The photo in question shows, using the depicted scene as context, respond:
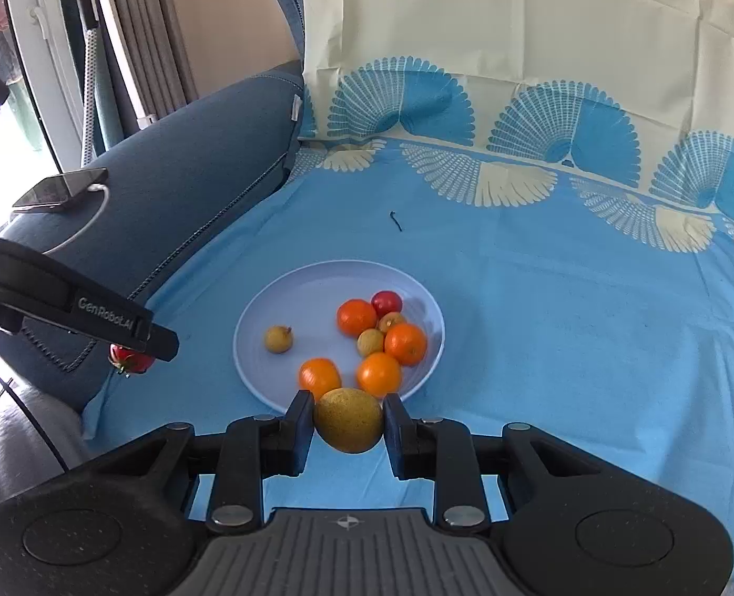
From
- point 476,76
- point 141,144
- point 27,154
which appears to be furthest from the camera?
point 27,154

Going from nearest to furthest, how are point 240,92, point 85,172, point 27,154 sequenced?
point 85,172 < point 240,92 < point 27,154

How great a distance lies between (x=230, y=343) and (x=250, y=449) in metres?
0.325

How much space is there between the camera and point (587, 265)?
0.428m

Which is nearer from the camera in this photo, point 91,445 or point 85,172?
point 91,445

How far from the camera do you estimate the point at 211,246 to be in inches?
19.05

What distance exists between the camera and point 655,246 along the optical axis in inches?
17.36

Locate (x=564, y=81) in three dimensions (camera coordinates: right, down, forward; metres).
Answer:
(0.317, -0.345, 0.502)

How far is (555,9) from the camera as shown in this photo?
1.446 feet

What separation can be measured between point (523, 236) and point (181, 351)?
1.407 feet

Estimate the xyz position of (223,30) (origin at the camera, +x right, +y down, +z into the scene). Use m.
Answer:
(-0.362, -0.703, 0.804)

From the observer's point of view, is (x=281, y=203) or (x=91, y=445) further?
(x=281, y=203)

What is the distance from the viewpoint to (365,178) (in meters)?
0.592

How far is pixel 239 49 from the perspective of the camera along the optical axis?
83.8 centimetres

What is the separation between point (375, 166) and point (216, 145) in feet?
0.821

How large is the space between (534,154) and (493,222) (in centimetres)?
19.7

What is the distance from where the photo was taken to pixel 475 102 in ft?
1.880

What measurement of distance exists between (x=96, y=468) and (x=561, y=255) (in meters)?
0.492

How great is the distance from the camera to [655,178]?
51.1cm

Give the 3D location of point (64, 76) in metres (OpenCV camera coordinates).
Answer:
(-0.826, -0.628, 0.718)

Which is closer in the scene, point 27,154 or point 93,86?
point 93,86

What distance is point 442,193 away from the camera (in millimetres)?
547

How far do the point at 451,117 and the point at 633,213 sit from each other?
0.333 m
